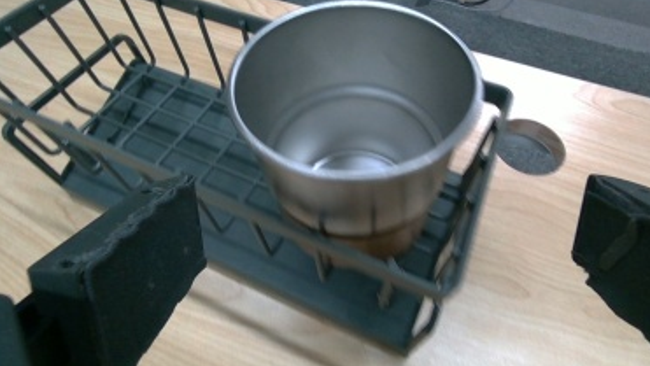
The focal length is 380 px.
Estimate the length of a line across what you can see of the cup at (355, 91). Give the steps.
Physical size ≈ 9.0 cm
Edge pixels: (291, 214), (400, 7)
Size in the image = sqrt((400 - 291)^2 + (214 - 7)^2) = 234 px
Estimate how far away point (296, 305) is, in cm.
20.5
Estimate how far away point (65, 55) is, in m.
0.320
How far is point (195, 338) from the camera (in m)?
0.195
